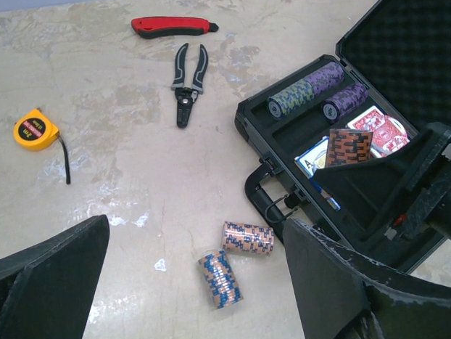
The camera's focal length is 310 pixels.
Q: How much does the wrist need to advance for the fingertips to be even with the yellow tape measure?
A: Roughly 11.1 inches.
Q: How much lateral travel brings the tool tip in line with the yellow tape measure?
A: Should be 10.3 inches to the left.
